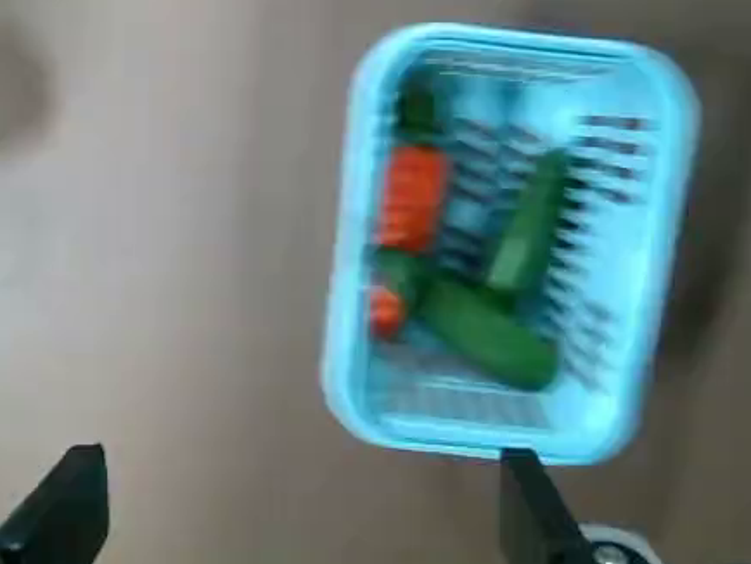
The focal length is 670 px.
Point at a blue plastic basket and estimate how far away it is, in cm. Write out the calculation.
Location: (604, 390)
Endpoints: (485, 457), (531, 34)
Size in pixels = sqrt((531 - 485)^2 + (457 - 34)^2) = 425 px
Real size: about 27.2 cm
Distance from the camera = focal length * real size / size in pixels = 670 * 27.2 / 425 = 42.9 cm
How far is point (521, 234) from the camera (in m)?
0.52
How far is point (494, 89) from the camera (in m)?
0.55
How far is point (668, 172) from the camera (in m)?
0.41
